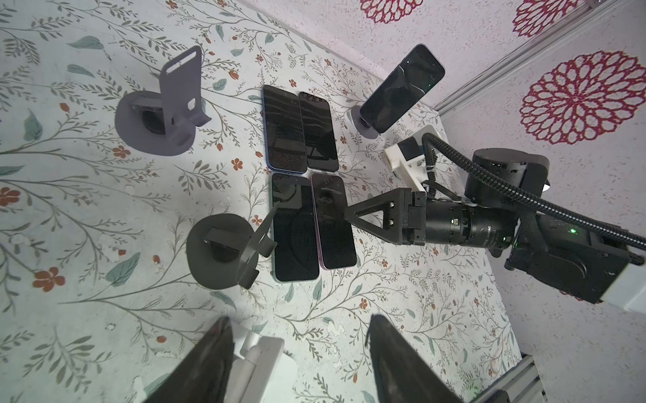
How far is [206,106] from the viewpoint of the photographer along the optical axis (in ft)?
1.052

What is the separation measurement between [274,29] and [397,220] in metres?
0.426

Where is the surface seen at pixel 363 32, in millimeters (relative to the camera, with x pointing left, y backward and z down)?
(-150, -561, -391)

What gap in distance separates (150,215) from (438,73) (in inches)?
18.90

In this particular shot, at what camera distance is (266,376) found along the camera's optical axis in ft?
0.480

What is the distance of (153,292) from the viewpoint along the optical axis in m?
0.225

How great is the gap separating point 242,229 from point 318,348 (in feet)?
0.582

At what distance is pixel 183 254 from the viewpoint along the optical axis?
0.249m

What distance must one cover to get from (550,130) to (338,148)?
617 millimetres

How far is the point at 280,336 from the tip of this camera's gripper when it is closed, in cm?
21.1

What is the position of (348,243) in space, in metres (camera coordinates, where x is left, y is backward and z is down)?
(-0.073, -0.369, 0.068)

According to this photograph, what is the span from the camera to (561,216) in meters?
0.232

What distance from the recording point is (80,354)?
18.7cm

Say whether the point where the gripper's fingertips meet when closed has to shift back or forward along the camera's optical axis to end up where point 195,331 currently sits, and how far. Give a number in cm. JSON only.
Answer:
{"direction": "forward", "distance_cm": 13.9}

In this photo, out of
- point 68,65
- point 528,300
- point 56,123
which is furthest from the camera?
point 528,300

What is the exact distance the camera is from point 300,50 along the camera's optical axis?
48.1 centimetres

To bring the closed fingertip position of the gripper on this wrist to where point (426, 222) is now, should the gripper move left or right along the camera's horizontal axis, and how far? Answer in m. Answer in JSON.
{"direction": "right", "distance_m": 0.162}

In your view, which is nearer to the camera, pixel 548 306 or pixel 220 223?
pixel 220 223

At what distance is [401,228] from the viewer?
27.8cm

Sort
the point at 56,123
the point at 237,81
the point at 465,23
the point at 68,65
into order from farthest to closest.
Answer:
the point at 465,23 > the point at 237,81 > the point at 68,65 > the point at 56,123

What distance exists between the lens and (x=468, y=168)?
0.263 m

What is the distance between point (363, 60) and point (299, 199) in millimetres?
495

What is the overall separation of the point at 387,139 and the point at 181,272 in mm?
505

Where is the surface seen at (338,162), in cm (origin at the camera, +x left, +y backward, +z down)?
(-6.5, -42.2, -6.5)

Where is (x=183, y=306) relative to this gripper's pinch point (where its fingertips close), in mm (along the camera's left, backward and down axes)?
(123, -140, 53)

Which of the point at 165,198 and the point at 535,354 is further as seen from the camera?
the point at 535,354
